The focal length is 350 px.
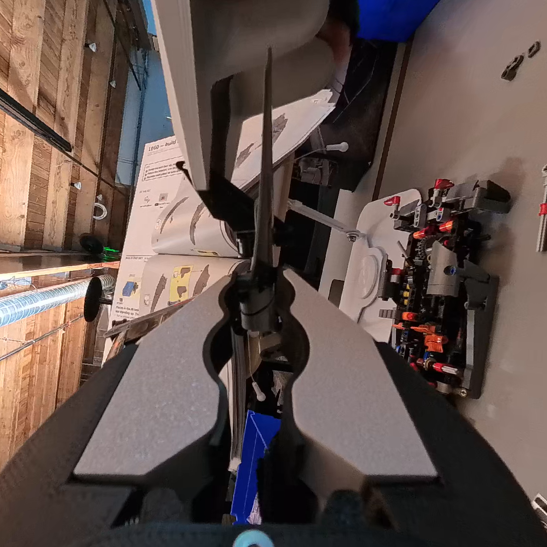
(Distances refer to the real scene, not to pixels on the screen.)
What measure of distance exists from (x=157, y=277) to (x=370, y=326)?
0.300 m

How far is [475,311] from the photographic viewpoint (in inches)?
11.34

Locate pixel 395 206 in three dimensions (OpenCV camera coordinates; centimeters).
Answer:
(12.5, -6.7, 37.7)

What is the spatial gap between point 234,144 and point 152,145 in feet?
1.655

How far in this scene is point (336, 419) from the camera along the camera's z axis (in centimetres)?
7.1

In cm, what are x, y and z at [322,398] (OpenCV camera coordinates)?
(1.1, 2.8, 7.6)

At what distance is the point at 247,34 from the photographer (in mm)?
131

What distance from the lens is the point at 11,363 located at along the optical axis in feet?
13.675

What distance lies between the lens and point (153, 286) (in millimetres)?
483

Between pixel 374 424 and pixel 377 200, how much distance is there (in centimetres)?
50.2

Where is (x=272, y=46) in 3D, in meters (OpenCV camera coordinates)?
(-0.001, -0.078, 0.131)

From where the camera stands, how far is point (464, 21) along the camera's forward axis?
16.83 inches

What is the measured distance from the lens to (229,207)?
158mm

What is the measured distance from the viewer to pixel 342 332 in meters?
0.098

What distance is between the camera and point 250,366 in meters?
0.405

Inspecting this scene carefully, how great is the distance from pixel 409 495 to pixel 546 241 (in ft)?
0.902
